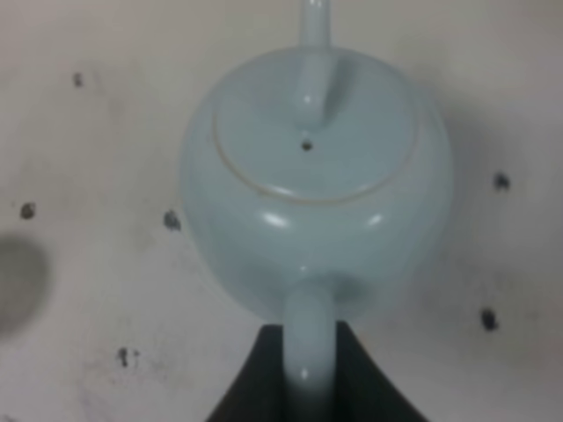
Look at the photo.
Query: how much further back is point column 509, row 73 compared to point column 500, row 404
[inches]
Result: 2.1 inches farther.
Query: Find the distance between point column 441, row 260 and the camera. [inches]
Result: It's about 10.1 inches away.
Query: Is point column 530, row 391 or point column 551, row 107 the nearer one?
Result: Closer: point column 530, row 391
